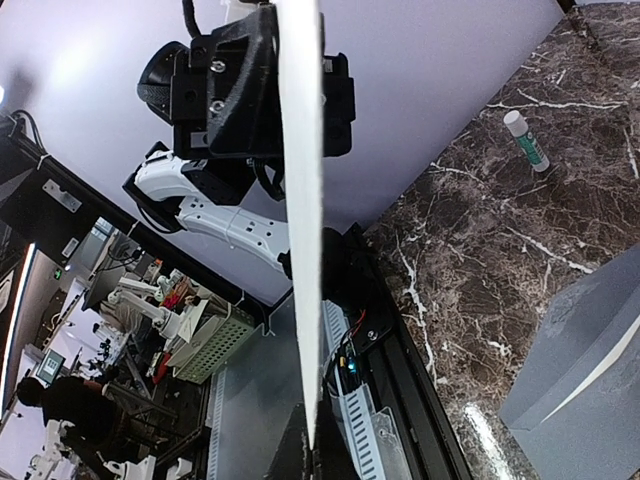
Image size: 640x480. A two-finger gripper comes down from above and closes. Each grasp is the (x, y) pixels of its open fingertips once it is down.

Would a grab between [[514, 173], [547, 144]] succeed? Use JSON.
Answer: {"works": false, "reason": "misses"}

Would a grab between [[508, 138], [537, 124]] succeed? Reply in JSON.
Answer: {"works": true}

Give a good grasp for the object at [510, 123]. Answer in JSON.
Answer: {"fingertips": [[508, 144], [537, 126]]}

